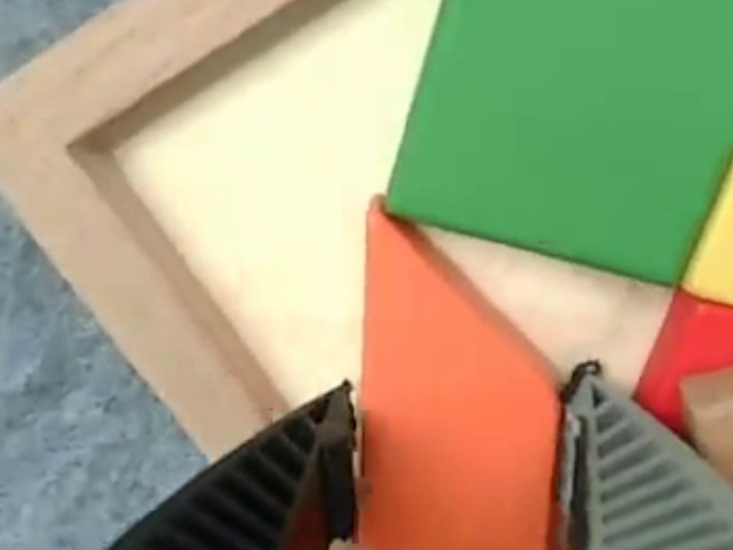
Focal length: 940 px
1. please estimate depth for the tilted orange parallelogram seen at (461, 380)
11.7 centimetres
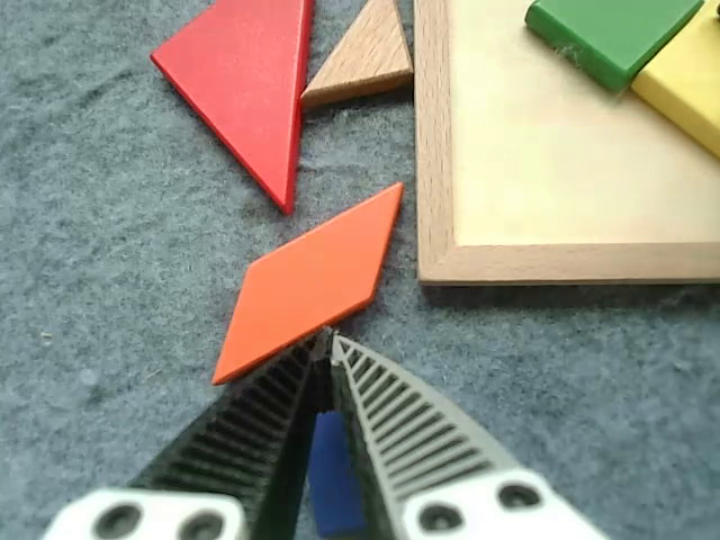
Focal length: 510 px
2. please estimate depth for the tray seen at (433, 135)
14.3 centimetres
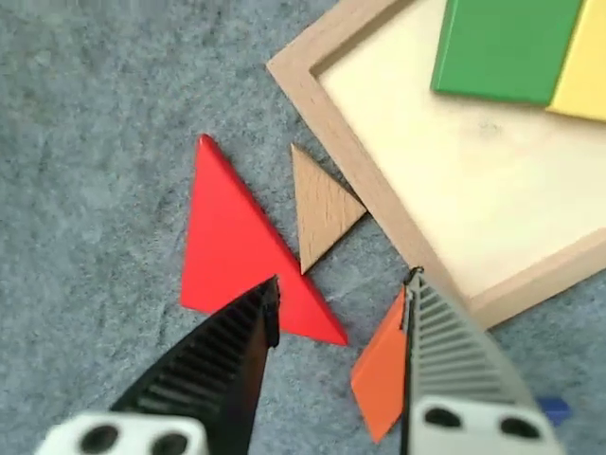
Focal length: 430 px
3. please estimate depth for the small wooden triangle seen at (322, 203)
14.9 centimetres
